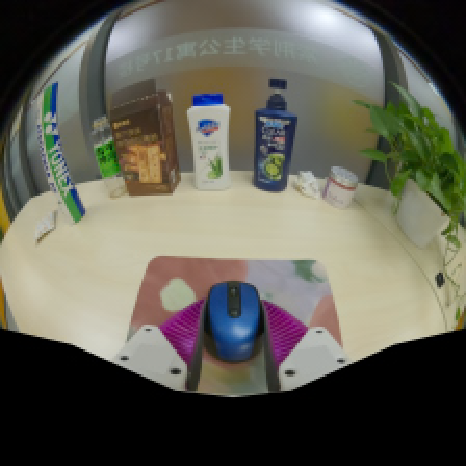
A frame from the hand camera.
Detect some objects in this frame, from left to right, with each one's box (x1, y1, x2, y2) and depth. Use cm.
1. clear plastic bottle: [92, 116, 127, 198]; 29.8 cm
2. brown cardboard box: [110, 79, 181, 196]; 24.9 cm
3. floral mouse pad: [129, 256, 343, 395]; 22.2 cm
4. white body wash bottle: [187, 94, 231, 189]; 27.2 cm
5. dark blue shampoo bottle: [254, 79, 297, 191]; 28.1 cm
6. small white packet: [295, 171, 322, 200]; 36.5 cm
7. white pink can: [322, 166, 358, 208]; 31.8 cm

